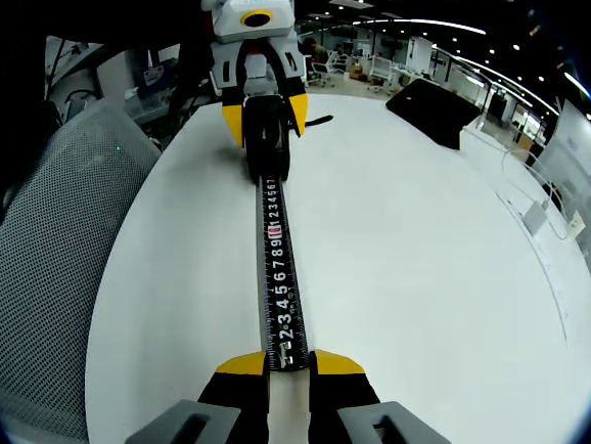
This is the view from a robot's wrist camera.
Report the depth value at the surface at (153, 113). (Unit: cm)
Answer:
88.6 cm
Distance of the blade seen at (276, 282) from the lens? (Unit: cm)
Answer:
14.2 cm
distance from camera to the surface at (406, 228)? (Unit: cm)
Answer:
18.8 cm
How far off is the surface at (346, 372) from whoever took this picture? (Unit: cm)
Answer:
7.2 cm
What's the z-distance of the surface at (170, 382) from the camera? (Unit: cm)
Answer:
9.8 cm
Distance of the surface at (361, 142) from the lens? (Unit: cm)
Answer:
29.9 cm
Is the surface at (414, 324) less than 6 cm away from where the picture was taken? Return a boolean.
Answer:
false
